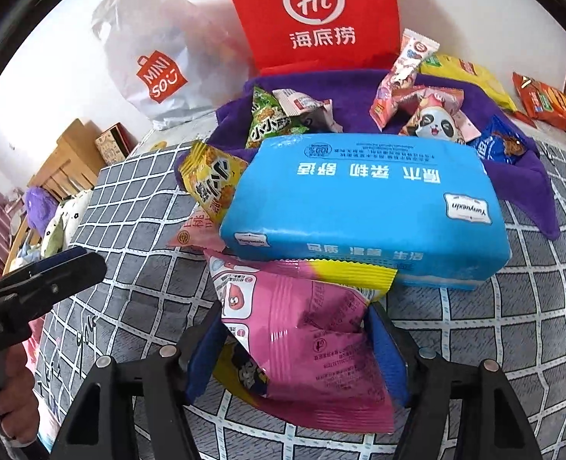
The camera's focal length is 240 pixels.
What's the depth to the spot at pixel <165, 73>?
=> The camera sees the spot at pixel <165, 73> at a depth of 300 mm.
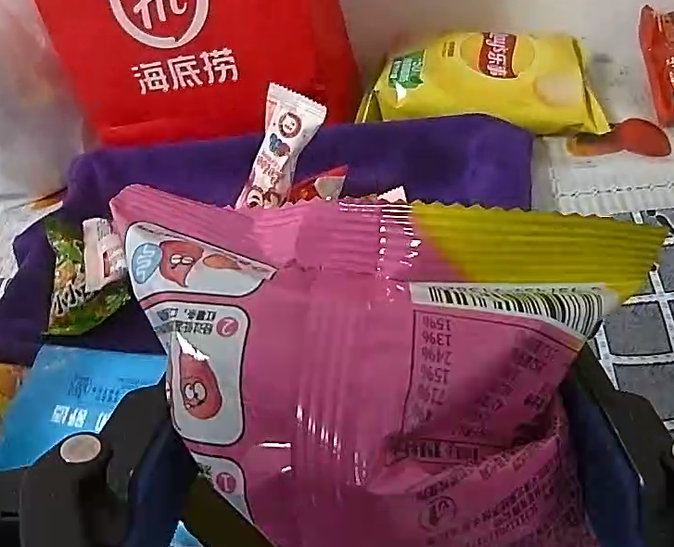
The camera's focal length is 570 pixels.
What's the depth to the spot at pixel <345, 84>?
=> The camera sees the spot at pixel <345, 84> at a depth of 447 mm.
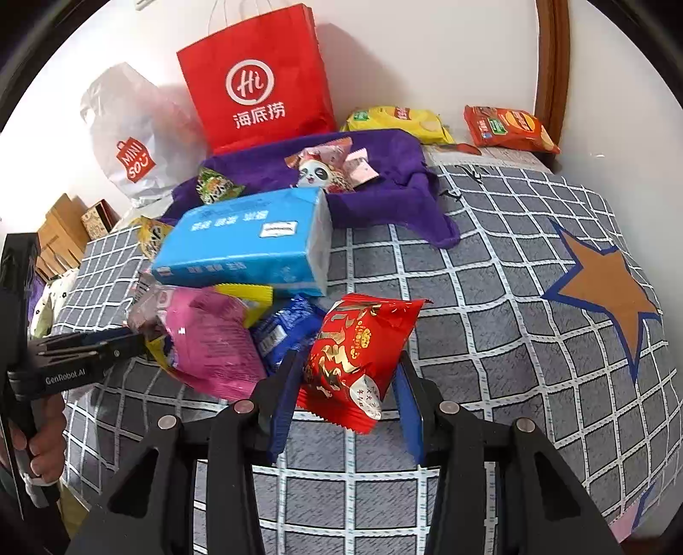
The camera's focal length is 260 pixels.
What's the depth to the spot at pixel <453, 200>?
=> The camera sees the spot at pixel <453, 200> at a depth of 264 mm.
